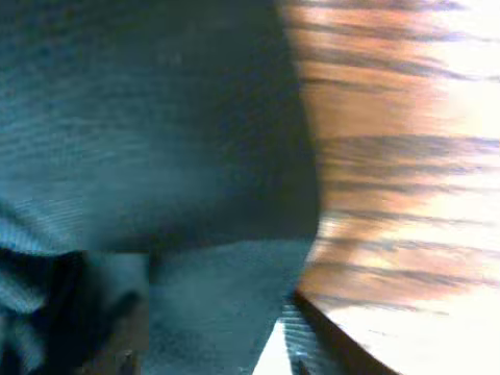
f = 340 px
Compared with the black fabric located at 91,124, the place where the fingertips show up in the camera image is lower.
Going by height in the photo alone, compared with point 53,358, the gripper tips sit higher.
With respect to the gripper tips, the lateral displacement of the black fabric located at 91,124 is 2.4 cm left.
